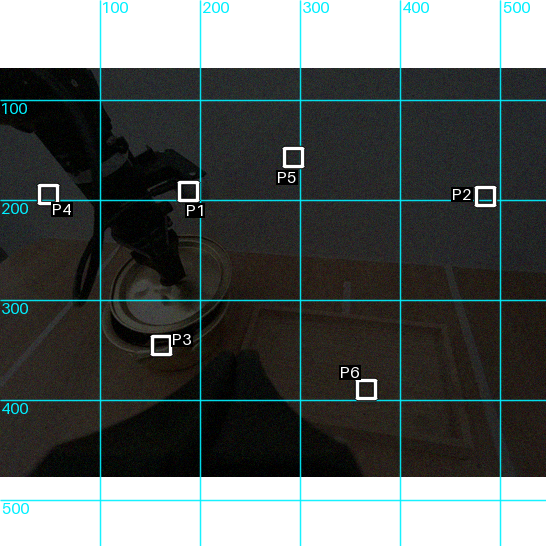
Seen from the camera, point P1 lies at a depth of 13 in.
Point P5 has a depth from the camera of 19 in.
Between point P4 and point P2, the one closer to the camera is point P2.
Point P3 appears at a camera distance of 15 in.
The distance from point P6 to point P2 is 13 in.
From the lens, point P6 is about 15 in away.
